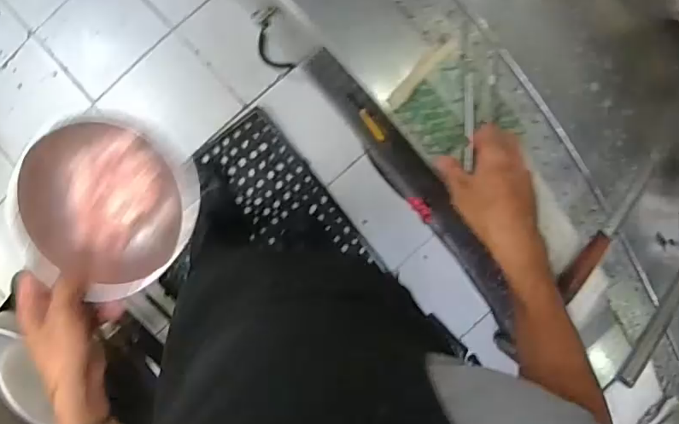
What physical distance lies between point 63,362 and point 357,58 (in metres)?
0.45

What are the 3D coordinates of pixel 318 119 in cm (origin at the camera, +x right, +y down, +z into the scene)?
(-5.3, -24.2, 137.3)

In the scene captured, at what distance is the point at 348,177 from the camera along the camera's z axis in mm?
1415

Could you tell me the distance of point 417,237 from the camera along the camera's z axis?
4.803 feet

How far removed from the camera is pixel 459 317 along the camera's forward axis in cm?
147.1

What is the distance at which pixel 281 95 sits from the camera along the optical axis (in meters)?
1.35

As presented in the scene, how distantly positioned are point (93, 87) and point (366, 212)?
0.82m

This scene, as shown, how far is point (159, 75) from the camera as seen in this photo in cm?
130.7

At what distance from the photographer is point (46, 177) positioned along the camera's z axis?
457 millimetres

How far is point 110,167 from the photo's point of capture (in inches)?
18.03

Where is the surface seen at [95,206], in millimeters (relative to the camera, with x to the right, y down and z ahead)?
(-229, -8, 462)

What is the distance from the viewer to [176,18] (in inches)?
50.67

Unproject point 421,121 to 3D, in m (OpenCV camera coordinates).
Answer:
(0.093, -0.102, 0.585)

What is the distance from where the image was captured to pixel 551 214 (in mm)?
597

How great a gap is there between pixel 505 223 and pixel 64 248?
0.43m

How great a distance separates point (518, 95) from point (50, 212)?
58.0cm
